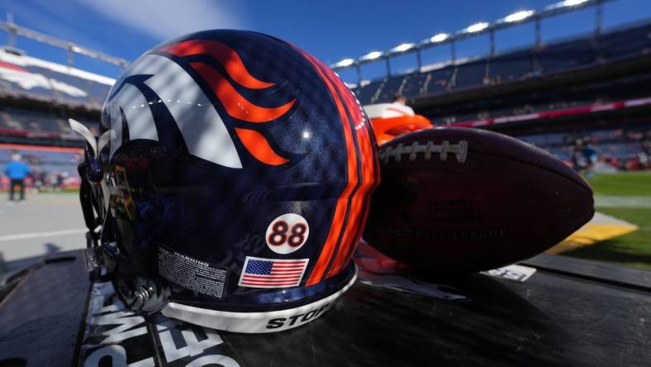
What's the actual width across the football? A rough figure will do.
145 millimeters
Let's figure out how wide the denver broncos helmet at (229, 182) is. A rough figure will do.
233 millimeters
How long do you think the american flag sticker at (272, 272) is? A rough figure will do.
52 millimeters
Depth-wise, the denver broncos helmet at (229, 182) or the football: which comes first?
the denver broncos helmet
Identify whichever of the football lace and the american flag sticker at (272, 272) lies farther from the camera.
the football lace
